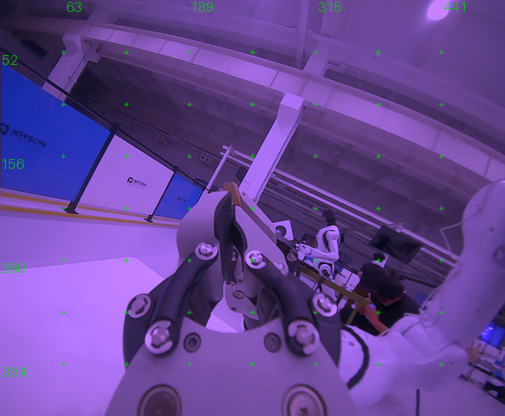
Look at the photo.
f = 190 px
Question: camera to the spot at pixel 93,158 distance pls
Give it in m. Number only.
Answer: 2.09

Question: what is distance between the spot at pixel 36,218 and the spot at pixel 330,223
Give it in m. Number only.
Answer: 3.25

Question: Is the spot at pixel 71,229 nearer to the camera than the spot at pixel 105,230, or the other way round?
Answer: spot at pixel 71,229

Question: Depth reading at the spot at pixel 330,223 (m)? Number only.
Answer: 2.59

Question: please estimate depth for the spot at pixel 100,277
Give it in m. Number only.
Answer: 0.47

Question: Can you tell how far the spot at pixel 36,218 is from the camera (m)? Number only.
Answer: 1.57

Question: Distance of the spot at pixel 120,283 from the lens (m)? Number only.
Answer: 0.49

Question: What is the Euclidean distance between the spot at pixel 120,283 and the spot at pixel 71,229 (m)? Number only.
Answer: 1.87

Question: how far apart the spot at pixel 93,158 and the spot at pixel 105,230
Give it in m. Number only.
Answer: 0.84

